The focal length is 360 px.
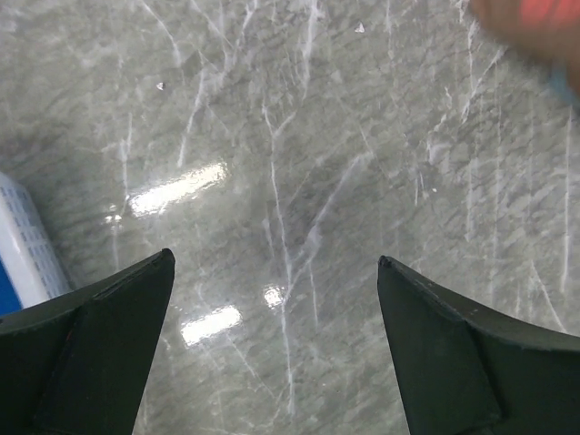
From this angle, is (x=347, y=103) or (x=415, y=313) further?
(x=347, y=103)

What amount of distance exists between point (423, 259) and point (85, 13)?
357 mm

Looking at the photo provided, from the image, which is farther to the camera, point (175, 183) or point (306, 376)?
point (306, 376)

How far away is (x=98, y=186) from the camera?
0.292 meters

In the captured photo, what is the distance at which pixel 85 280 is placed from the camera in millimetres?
296

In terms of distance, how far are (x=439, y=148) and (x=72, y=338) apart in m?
0.323

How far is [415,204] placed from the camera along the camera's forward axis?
1.077 feet

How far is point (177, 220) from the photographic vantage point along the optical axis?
0.302m

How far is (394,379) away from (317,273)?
13.0cm

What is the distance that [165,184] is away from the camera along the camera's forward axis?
0.299 m

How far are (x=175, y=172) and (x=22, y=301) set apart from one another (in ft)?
0.464

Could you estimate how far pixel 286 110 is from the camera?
0.307m

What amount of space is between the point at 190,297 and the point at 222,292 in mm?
28

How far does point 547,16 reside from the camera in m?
0.316

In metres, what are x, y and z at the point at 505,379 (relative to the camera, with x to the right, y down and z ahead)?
(0.037, 0.028, 0.060)

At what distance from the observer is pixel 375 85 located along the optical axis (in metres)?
0.316

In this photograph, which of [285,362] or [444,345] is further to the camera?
[285,362]

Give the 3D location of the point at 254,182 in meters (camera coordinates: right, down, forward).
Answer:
(-0.031, -0.030, 0.308)

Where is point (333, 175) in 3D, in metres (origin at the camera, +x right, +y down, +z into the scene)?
(0.038, -0.037, 0.316)

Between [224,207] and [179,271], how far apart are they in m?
0.068

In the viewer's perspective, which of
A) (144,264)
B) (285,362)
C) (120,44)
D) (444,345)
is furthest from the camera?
(285,362)

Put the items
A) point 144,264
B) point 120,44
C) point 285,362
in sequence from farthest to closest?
point 285,362 > point 120,44 > point 144,264

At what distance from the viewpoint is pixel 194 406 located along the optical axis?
316 millimetres
